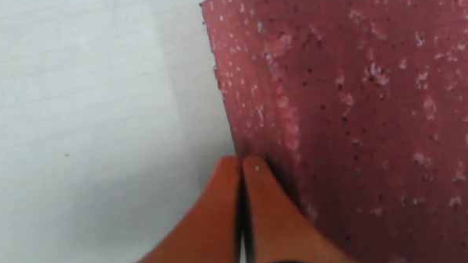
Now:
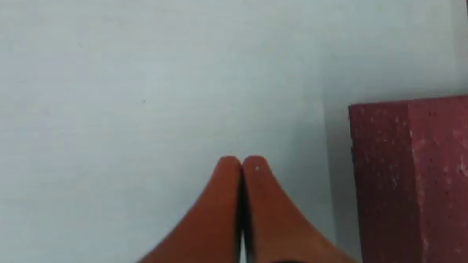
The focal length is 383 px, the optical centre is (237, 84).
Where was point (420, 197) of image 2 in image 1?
[292, 136]
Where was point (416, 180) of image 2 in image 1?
[281, 109]
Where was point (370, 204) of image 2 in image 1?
[246, 153]
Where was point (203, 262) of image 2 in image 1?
on the gripper
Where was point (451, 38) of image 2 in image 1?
out of view
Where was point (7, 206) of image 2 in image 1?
out of view
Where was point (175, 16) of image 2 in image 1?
out of view
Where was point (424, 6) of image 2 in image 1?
out of view
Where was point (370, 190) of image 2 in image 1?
[241, 130]
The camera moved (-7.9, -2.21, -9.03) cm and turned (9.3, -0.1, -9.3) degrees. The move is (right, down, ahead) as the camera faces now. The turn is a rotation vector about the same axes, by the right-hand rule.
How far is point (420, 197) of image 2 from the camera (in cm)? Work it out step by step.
Same point in image 1: (292, 136)
Lens distortion: small
Corrected for the turn = (292, 136) rotated by (-9.3, 0.1, 9.3) degrees = (280, 210)
Parallax in x = 280 - 420 = -140 px
Pixels from centre = 280 - 237 = 43 px
Depth = (focal length × move right - pixels from centre × move ahead) / parallax = (383 × (-7.9) - 43 × (-9.03)) / (-140) = (-3025.7 - (-388.29)) / (-140) = -2637.41 / (-140) = 18.8 cm
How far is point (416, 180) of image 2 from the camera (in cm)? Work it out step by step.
Same point in image 1: (281, 109)
Lens distortion: small
Corrected for the turn = (281, 109) rotated by (-9.3, 0.1, 9.3) degrees = (273, 180)
Parallax in x = 273 - 416 = -143 px
Pixels from centre = 273 - 237 = 36 px
Depth = (focal length × move right - pixels from centre × move ahead) / parallax = (383 × (-7.9) - 36 × (-9.03)) / (-143) = (-3025.7 - (-325.08)) / (-143) = -2700.62 / (-143) = 18.9 cm
